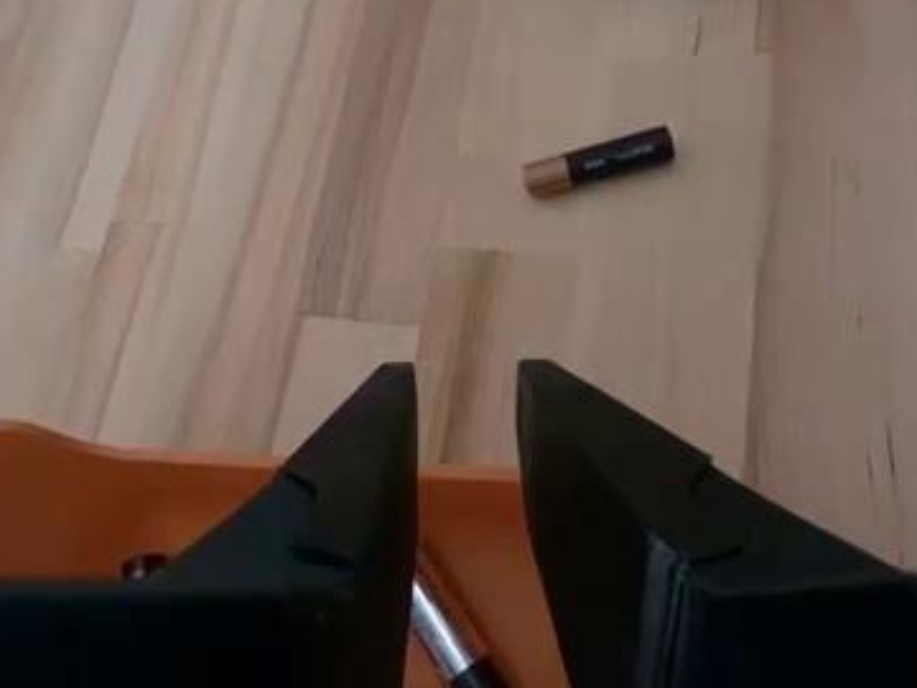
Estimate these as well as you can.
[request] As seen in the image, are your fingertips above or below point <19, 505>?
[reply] above
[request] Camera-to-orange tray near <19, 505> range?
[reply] 218 mm
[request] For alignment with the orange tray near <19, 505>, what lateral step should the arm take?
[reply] 106 mm left
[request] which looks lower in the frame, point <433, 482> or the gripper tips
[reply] point <433, 482>
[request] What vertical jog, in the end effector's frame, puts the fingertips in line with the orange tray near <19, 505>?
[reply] 81 mm down
